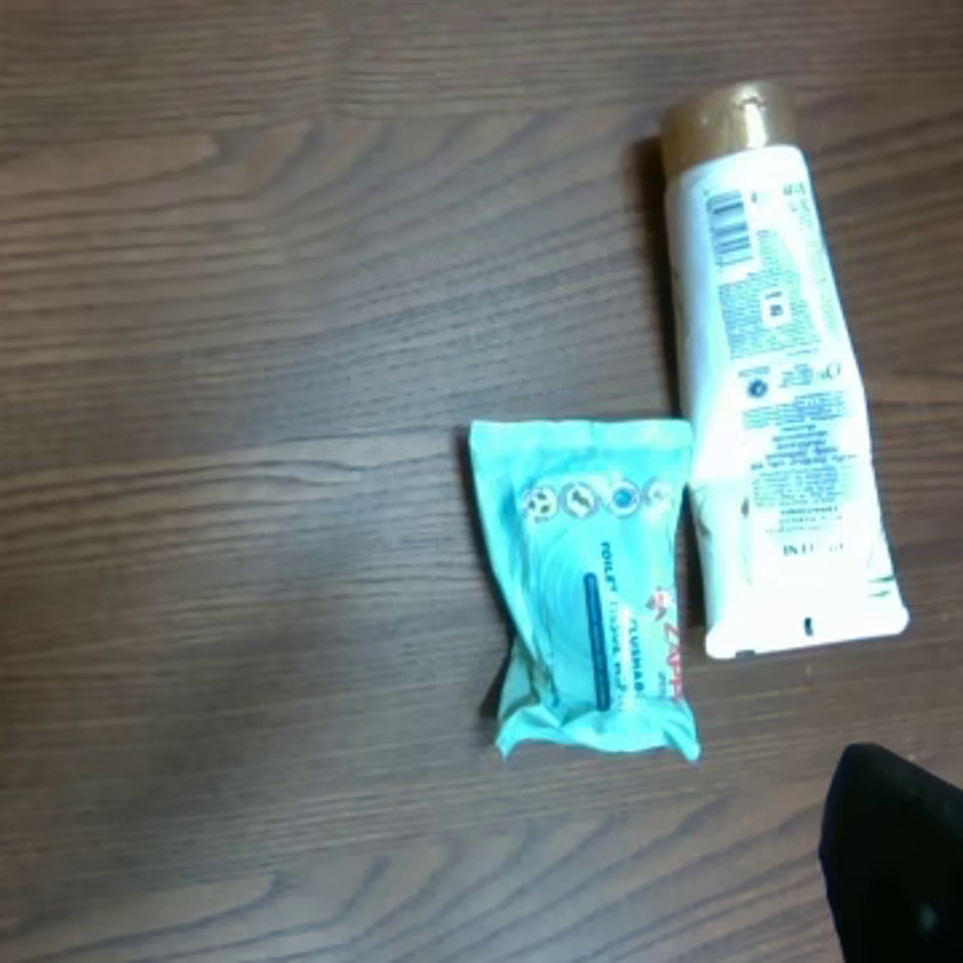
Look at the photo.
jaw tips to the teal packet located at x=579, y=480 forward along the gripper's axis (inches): 8.7
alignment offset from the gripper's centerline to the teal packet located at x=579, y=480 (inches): right: 3.3 and down: 2.7
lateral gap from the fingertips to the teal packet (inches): right: 3.3
